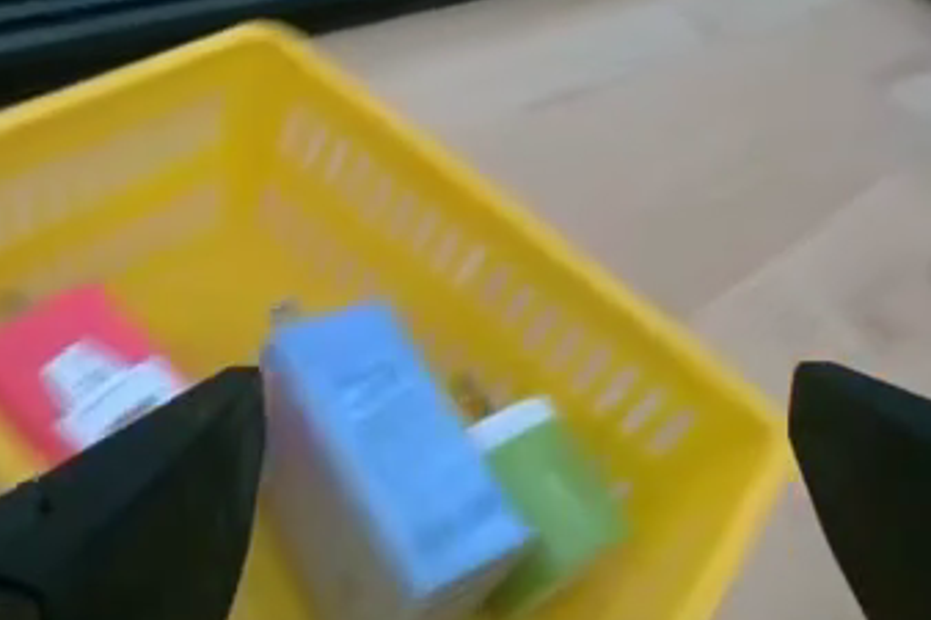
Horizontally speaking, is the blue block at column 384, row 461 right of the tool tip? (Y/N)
N

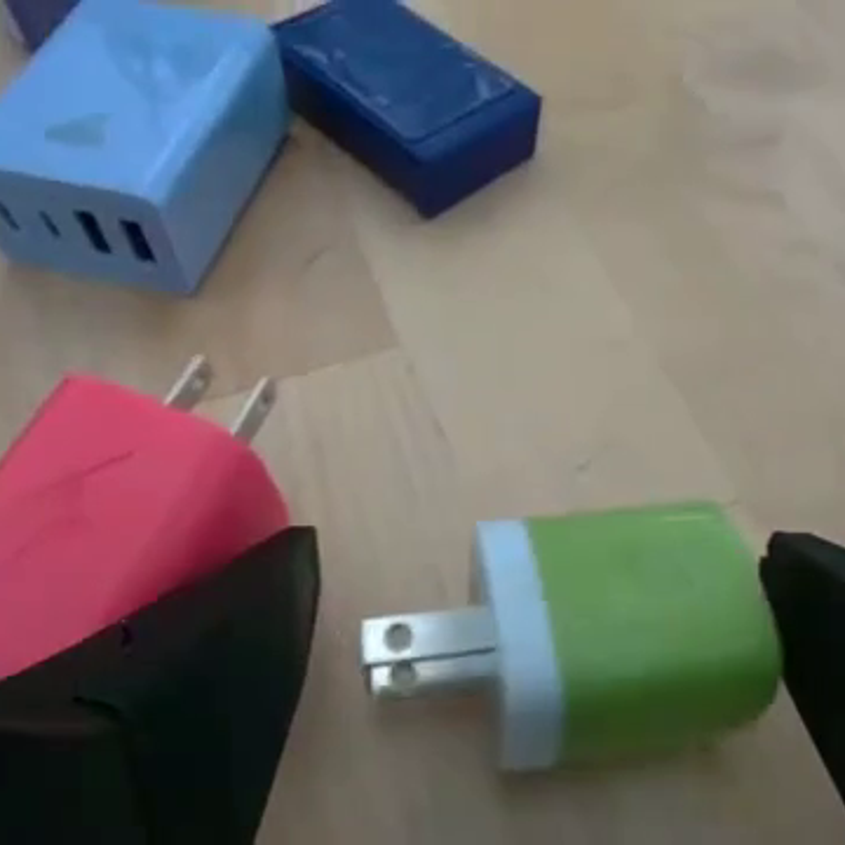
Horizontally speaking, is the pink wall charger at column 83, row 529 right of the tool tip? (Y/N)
N

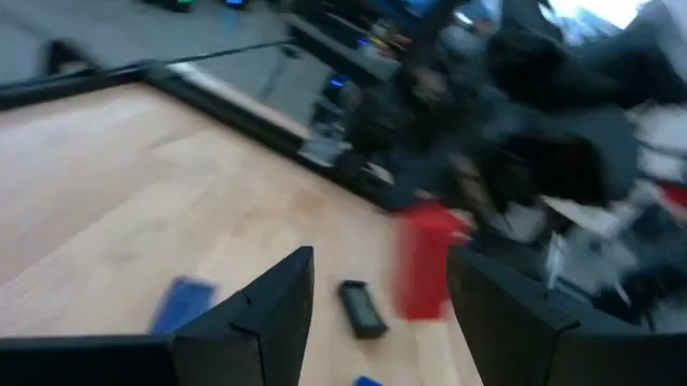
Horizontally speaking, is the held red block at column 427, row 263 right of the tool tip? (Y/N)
Y

